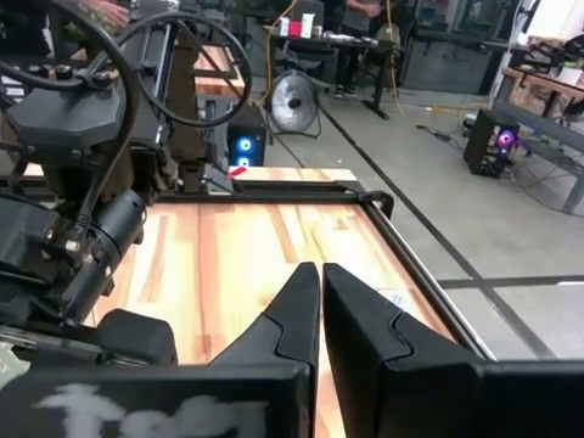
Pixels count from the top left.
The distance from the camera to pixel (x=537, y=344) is 1.75 metres.
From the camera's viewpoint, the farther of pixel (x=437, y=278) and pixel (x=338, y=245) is pixel (x=437, y=278).
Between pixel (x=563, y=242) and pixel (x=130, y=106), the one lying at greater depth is pixel (x=563, y=242).
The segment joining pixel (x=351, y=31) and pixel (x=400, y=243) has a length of 4.32 metres.
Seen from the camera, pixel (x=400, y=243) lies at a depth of 0.74 metres.
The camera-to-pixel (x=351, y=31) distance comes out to 4.45 metres.
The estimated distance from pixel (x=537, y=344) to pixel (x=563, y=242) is 1.15 metres.
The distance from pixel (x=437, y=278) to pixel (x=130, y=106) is 2.06 metres.
